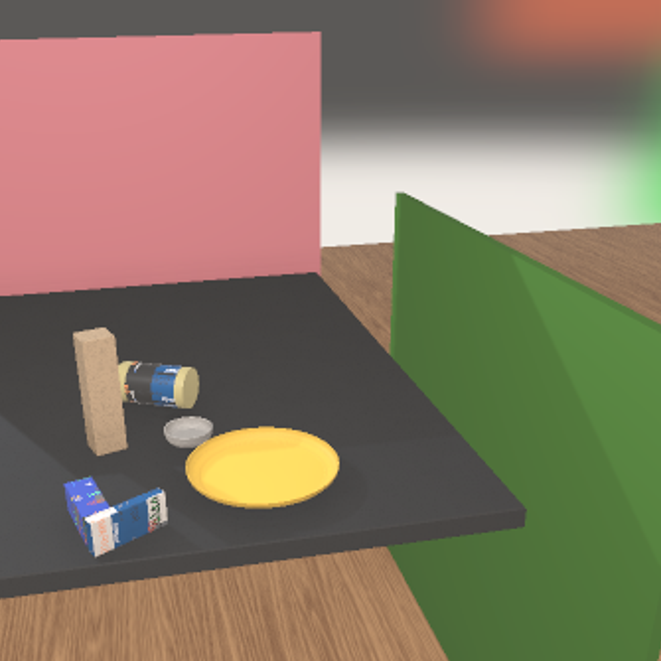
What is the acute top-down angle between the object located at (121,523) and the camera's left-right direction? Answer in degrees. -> 44°.
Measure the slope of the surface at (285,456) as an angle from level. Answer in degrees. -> 0°.
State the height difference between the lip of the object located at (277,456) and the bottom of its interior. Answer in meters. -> 0.015 metres.
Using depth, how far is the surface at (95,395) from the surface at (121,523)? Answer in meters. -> 0.237 metres.
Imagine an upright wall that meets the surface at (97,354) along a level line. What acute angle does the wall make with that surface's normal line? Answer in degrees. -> 90°.
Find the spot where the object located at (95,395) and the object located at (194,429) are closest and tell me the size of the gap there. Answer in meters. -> 0.055 metres.
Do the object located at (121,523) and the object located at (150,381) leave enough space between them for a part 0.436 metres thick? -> No.
